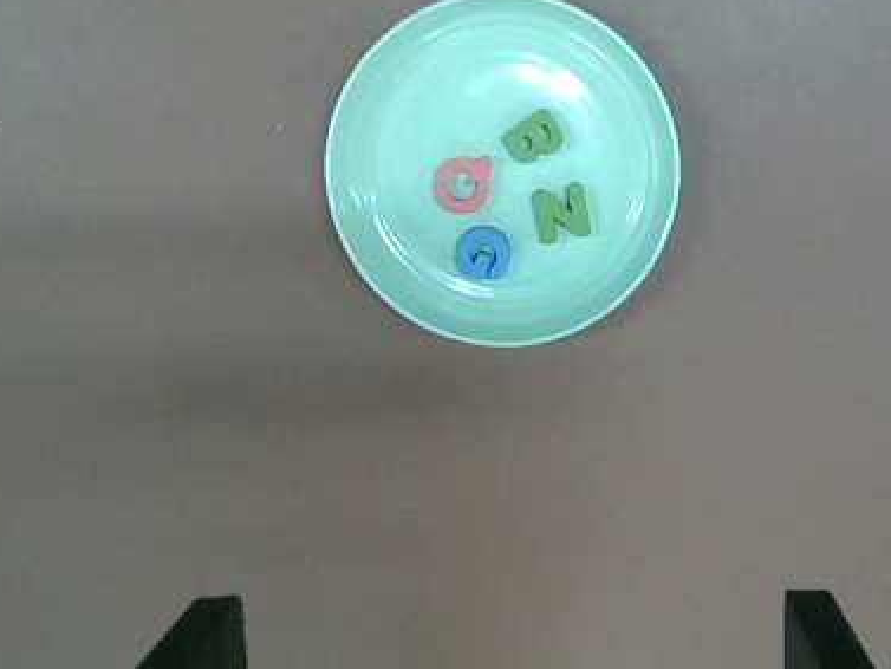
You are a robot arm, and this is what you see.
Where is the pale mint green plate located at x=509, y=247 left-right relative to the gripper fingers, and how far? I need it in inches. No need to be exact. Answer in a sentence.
With respect to the gripper tips, the lateral displacement of the pale mint green plate located at x=509, y=247 is 1 inch to the left.
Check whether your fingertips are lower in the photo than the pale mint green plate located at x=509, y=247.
Yes.
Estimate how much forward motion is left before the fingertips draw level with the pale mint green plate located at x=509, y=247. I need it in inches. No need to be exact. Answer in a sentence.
The forward distance from the fingertips along the gripper's pointing direction to the pale mint green plate located at x=509, y=247 is 15 inches.
